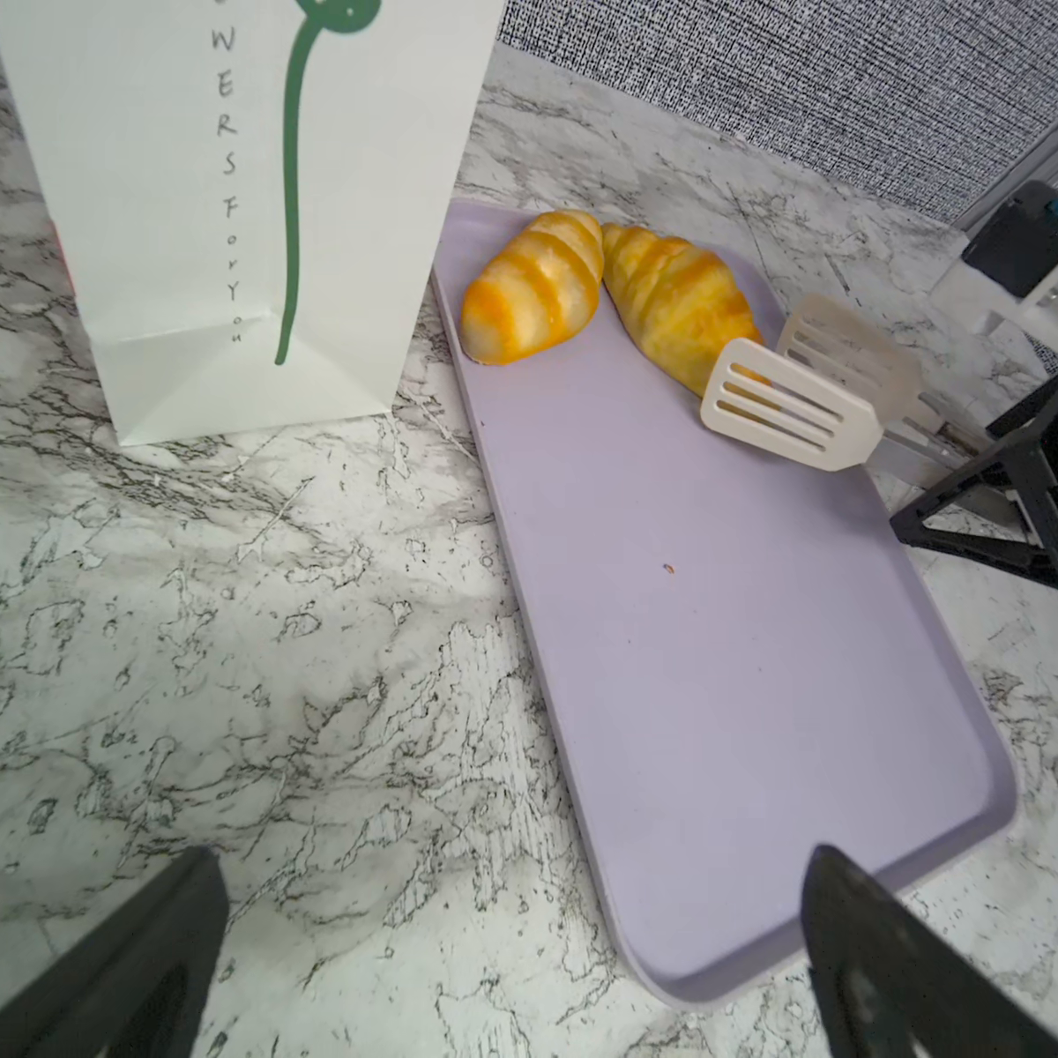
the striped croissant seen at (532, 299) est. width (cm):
5.5
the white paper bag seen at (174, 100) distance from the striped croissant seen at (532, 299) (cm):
18.5
